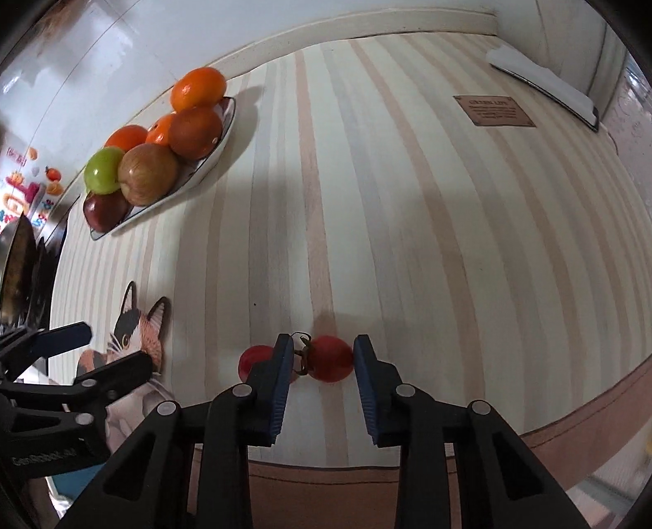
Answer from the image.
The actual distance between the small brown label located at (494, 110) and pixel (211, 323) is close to 12.2 inches.
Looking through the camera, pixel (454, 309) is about 5.1 inches away.
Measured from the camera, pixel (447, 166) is 6.4 inches away.
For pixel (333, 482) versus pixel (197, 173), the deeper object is pixel (197, 173).
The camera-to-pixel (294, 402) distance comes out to 5.3 inches.
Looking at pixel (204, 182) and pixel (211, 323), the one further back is pixel (204, 182).
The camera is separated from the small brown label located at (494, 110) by 6.7 inches.
